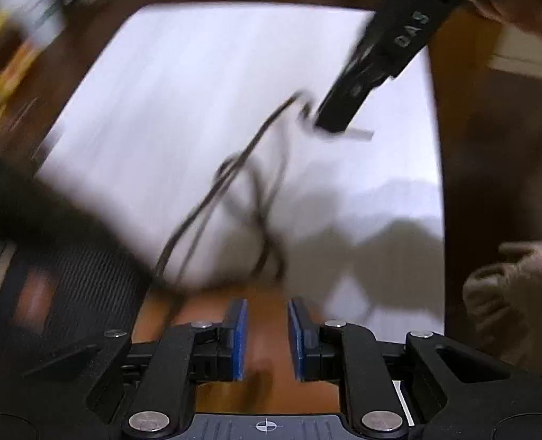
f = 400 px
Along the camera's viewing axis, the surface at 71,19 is 181 centimetres out.
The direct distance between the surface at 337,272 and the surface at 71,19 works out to 224 centimetres.
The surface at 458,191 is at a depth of 112 centimetres.
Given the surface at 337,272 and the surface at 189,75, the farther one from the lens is the surface at 189,75.
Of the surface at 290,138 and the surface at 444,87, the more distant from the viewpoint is the surface at 444,87.
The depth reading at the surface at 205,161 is 30 centimetres.
